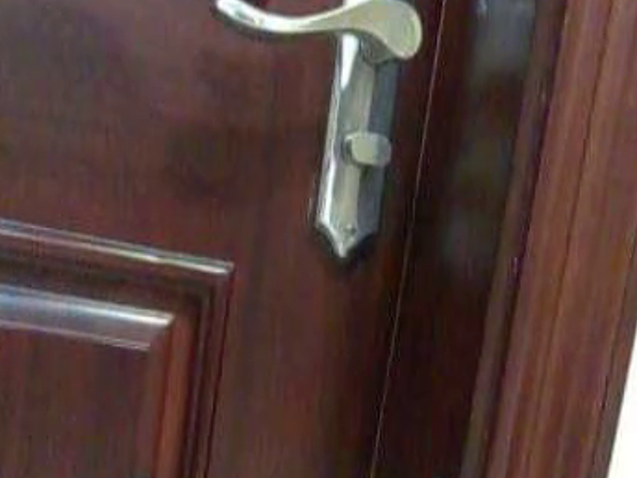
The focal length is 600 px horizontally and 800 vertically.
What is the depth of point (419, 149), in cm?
40.9
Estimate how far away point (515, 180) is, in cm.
32.0
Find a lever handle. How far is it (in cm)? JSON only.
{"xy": [387, 26], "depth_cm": 34.5}
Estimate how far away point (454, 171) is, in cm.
37.4
